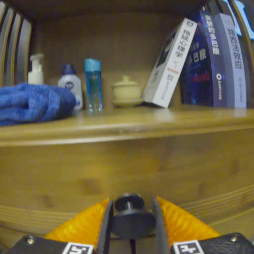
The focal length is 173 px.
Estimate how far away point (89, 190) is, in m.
0.140
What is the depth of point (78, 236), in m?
0.082
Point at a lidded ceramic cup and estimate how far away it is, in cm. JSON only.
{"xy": [126, 91], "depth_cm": 37.8}
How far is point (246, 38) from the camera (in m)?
0.240
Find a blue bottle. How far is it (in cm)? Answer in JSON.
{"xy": [93, 84], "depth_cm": 39.6}
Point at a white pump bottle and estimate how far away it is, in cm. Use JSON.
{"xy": [35, 69], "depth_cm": 37.4}
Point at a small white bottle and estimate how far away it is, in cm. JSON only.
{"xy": [70, 85], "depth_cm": 39.9}
